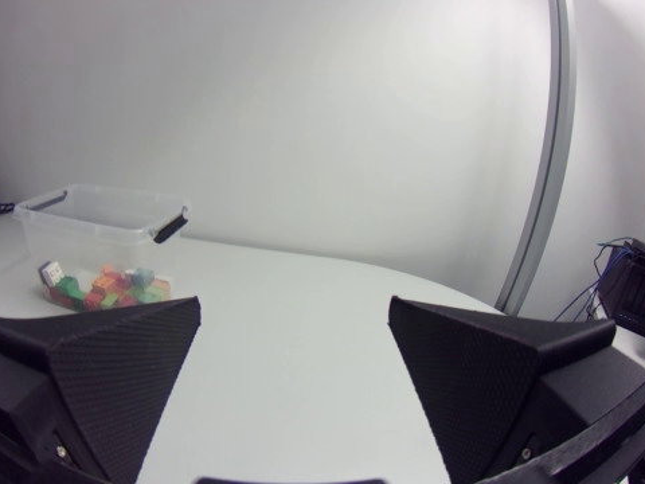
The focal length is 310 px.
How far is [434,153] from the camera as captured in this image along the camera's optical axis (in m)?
0.739

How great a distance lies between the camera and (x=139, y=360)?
62 millimetres

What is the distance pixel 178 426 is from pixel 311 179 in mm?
613

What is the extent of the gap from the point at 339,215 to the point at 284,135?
0.247 m

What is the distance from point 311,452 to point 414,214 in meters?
0.653

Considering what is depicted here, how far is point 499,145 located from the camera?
740mm

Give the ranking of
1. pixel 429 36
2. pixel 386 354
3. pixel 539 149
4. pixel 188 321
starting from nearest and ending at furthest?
pixel 188 321 → pixel 386 354 → pixel 429 36 → pixel 539 149

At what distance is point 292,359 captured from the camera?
42.5 cm

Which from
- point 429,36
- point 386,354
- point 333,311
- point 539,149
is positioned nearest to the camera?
point 386,354

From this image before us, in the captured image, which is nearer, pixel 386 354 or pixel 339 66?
pixel 386 354

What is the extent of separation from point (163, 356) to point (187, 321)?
0.056 ft

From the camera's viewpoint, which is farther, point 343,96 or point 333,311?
point 343,96

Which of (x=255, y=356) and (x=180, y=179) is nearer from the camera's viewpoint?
(x=255, y=356)

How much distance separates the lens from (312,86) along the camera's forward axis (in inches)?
26.01

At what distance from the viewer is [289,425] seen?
1.025ft

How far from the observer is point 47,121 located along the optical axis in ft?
1.979

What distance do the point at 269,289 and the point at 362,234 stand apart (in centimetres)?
31.7

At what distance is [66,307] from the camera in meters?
0.378

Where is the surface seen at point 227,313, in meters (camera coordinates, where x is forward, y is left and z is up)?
(0.498, 0.161, -0.125)

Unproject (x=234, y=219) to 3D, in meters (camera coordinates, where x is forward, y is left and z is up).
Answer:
(0.769, 0.228, 0.057)

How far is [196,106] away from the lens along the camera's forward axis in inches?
25.77

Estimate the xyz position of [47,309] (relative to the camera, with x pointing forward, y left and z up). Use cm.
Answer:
(35.6, 46.5, -12.6)

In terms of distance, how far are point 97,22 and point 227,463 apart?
3.416 ft
